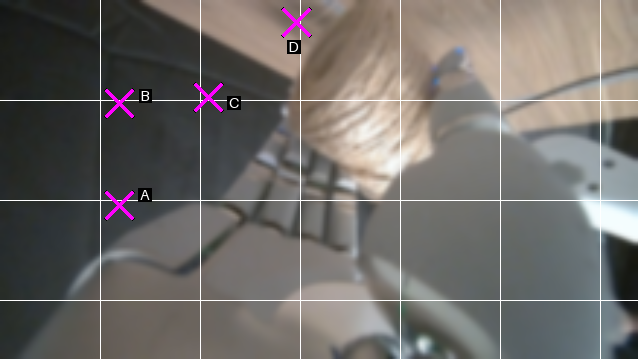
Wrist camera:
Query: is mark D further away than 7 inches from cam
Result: yep
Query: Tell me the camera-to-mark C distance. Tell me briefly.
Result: It's about 19.8 inches away.
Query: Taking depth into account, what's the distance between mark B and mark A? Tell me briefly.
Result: About 7.3 inches.
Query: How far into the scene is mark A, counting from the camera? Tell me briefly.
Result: Roughly 17.1 inches from the viewpoint.
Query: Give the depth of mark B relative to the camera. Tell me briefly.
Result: The camera is 16.9 inches from mark B.
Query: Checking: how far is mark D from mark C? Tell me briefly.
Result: Roughly 9.7 inches.
